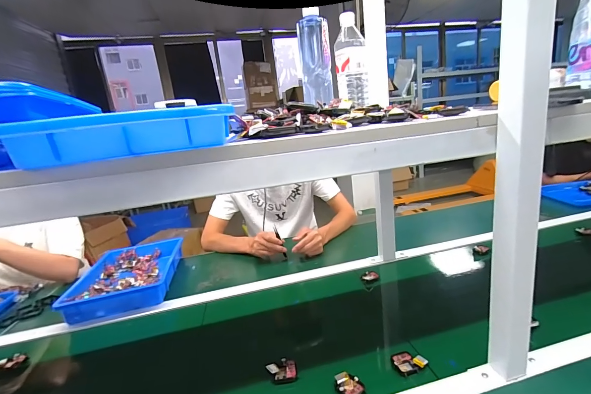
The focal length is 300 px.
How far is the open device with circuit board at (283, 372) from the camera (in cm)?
54.2
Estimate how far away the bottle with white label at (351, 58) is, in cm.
66.4
